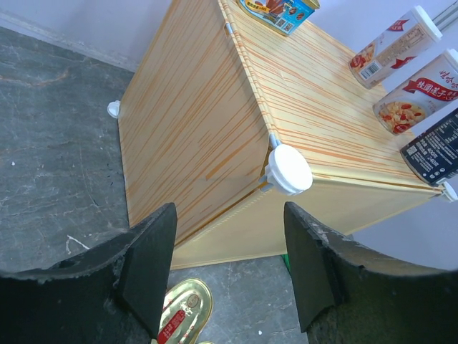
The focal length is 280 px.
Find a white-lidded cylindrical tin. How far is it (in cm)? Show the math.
Location: (413, 32)
Endpoints: (382, 33), (405, 64)
Size in the image = sqrt((405 - 382)^2 + (64 - 33)^2) = 39 px
Actual size ≈ 6.2 cm
Distance from the camera = focal length * actual size / size in the image = 280 * 6.2 / 39 = 44.5 cm
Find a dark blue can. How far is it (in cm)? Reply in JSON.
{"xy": [430, 155], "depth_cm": 37.9}
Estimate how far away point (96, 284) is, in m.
0.061
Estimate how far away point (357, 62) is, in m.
0.482
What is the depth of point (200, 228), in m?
0.277
